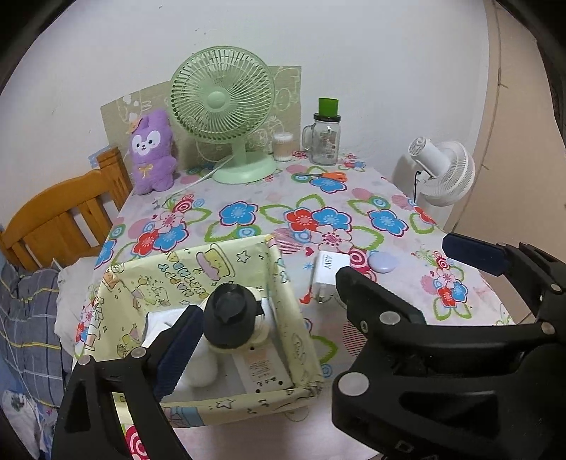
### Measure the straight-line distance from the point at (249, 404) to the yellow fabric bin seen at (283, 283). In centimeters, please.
About 9.8 cm, straight-line.

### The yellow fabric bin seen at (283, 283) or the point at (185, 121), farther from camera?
The point at (185, 121), by depth.

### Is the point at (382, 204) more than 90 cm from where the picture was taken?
No

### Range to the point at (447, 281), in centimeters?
Its depth is about 27.7 cm.

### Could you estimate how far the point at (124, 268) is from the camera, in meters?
Roughly 0.186 m from the viewpoint.

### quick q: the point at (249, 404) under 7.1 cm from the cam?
No

